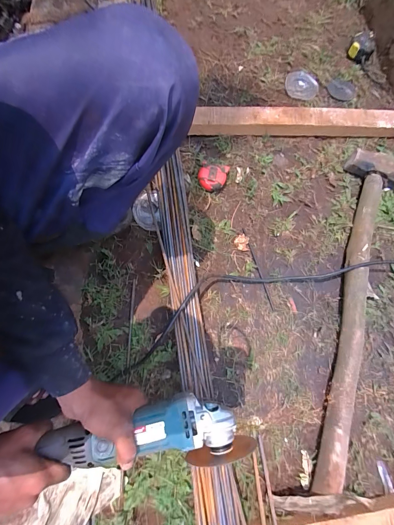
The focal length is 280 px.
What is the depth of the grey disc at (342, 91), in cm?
74.1
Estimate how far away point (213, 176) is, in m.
0.604
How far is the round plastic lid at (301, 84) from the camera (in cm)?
74.1
